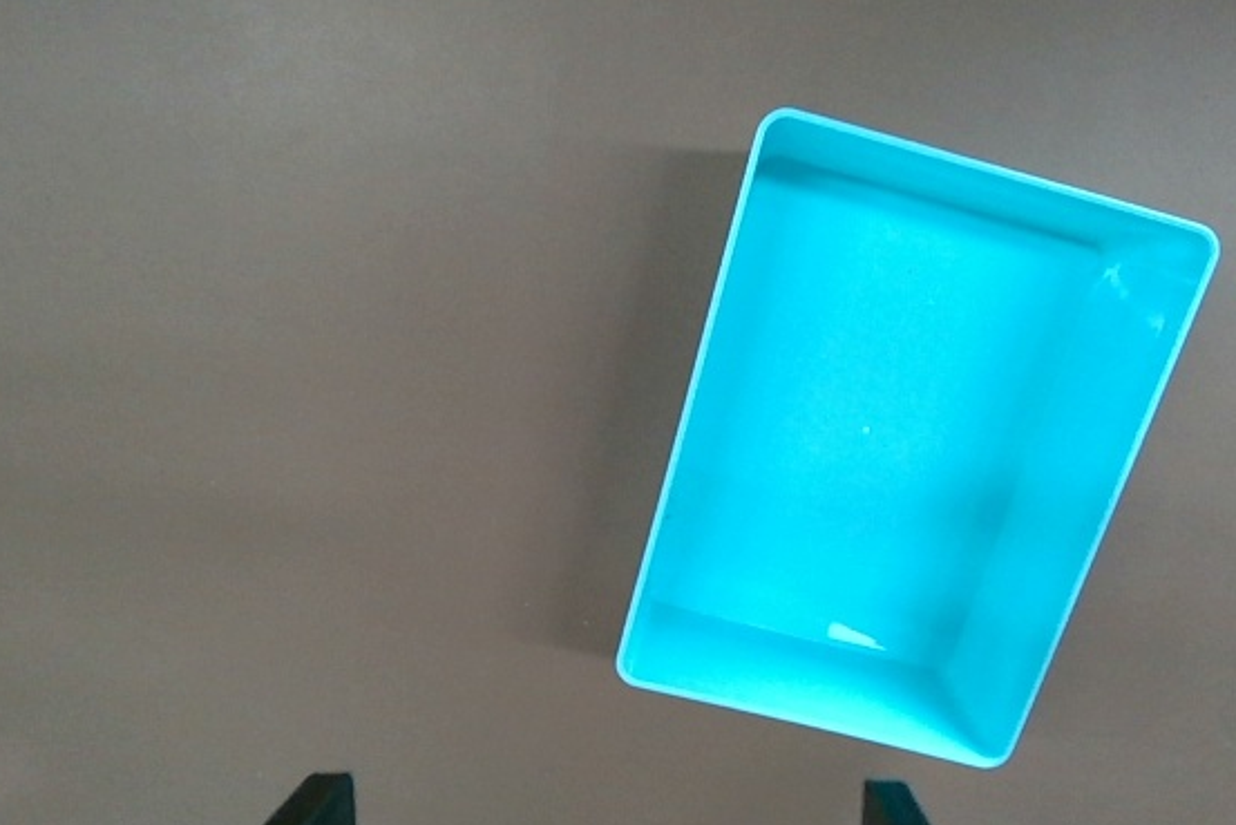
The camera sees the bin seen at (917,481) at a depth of 22.2in.
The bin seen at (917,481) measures 10.0in across.
